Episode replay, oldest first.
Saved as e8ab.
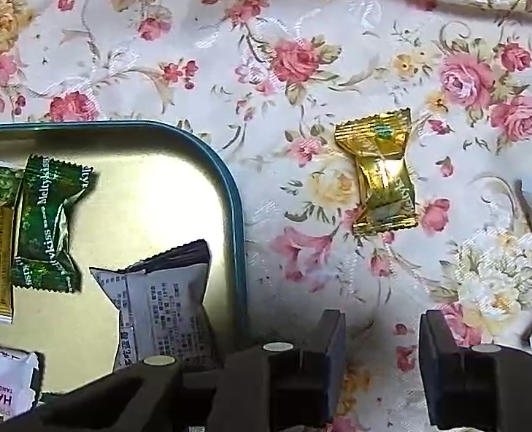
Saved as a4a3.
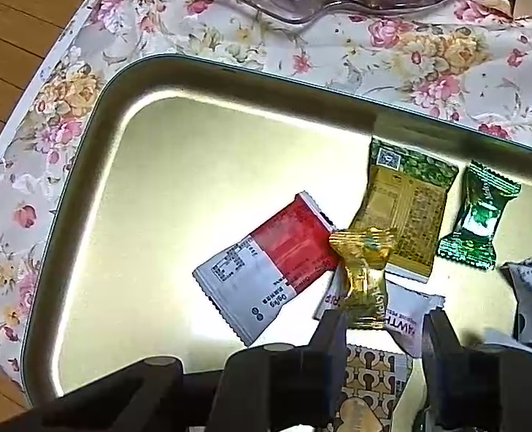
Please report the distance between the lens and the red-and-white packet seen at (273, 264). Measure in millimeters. 280mm or so.
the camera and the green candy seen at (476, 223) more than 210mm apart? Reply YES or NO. YES
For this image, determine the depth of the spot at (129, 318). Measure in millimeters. I'd say 280mm.
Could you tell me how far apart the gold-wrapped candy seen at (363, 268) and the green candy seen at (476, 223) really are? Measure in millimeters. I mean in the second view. Straight line: 71mm.
